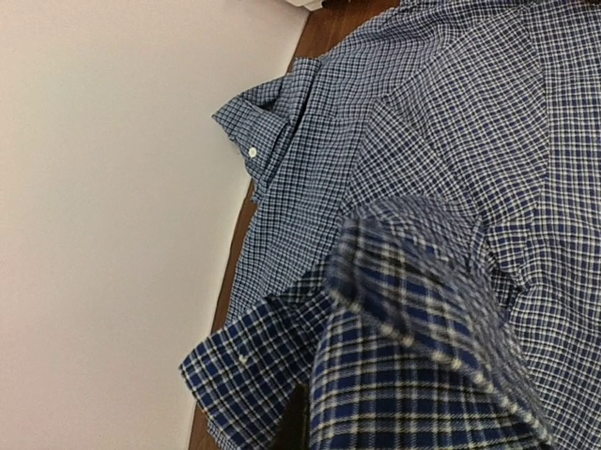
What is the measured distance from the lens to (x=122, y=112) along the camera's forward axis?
13.84 inches

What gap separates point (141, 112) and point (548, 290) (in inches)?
18.75

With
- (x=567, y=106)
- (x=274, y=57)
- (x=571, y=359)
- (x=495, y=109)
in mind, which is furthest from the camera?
(x=274, y=57)

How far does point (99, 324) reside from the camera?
1.281 ft

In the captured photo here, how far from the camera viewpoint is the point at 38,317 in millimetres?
330

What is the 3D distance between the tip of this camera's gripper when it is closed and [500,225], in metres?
0.164

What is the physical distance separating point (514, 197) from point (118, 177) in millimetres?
441

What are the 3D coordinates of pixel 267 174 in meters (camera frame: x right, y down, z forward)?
(-0.050, -0.073, 0.377)

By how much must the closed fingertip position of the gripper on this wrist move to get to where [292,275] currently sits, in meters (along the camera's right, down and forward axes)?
(-0.018, -0.009, 0.245)

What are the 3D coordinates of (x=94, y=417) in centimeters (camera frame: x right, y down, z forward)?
(-37.4, 32.0, 40.1)

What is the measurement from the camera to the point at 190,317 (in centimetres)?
48.1

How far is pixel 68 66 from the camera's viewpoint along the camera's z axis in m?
0.287

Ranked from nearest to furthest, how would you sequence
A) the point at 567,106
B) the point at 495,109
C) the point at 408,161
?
1. the point at 567,106
2. the point at 495,109
3. the point at 408,161

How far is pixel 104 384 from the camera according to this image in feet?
1.337

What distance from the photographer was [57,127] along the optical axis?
0.303 metres

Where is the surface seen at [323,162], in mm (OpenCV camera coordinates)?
(16, -78, 335)

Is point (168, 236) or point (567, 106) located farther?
point (168, 236)

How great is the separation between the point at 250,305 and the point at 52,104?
0.377 meters

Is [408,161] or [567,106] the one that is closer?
[567,106]

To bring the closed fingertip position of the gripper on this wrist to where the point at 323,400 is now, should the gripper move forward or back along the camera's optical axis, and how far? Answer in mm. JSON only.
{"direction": "back", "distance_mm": 17}

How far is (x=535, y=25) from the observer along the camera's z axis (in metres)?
0.163

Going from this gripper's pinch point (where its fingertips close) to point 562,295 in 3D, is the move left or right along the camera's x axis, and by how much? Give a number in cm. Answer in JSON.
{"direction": "right", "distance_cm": 15.3}

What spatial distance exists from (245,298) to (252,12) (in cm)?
44.0

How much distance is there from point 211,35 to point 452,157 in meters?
0.388

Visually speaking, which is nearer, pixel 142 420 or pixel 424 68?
pixel 424 68

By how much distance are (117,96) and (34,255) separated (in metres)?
0.244

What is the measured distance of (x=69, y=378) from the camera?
14.49 inches
